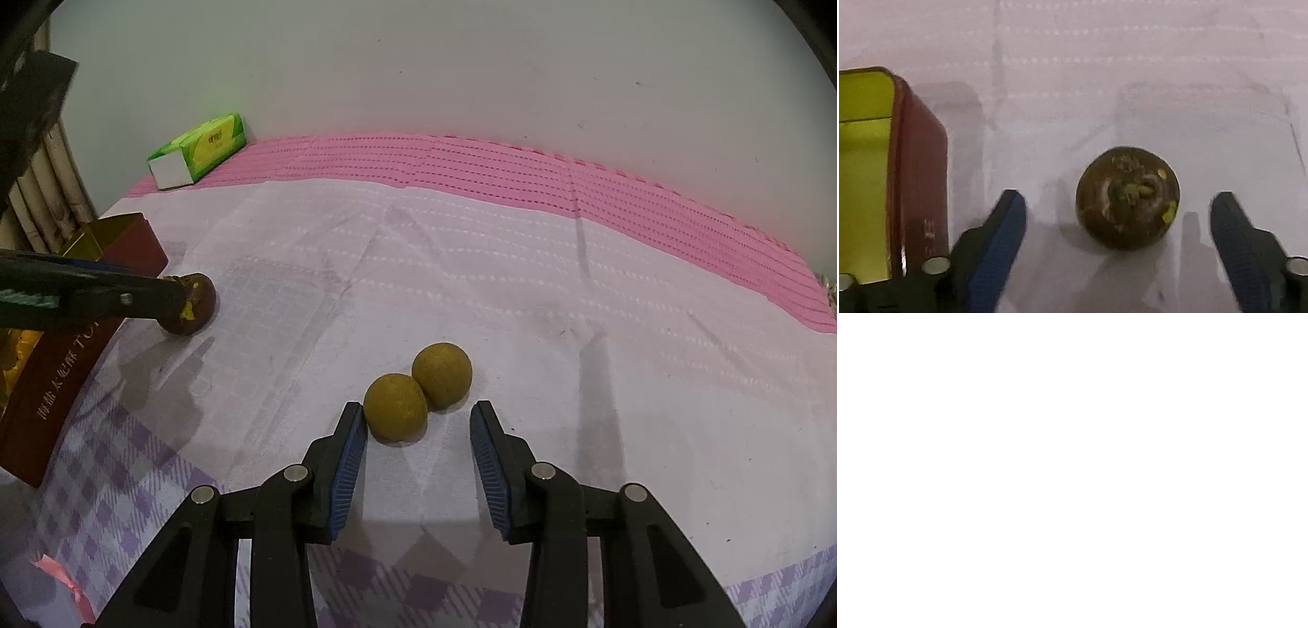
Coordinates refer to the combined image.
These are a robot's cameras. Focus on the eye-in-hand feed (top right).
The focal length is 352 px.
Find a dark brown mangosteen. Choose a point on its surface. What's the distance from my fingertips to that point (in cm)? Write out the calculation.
Where the fingertips would meet: at (1116, 198), depth ≈ 13.1 cm
Dark brown mangosteen: at (1127, 207), depth ≈ 12.4 cm
Ahead = object depth - fingertip depth = 12.4 - 13.1 = -0.7 cm
Right of the fingertips ≈ 0.4 cm
Down from the fingertips ≈ 0.1 cm
Straight-line distance = √(ahead² + right² + down²) = √((-0.7)² + 0.4² + 0.1²) = 0.8 cm
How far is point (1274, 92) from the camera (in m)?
0.18
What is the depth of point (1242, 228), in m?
0.09
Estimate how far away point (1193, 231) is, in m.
0.14
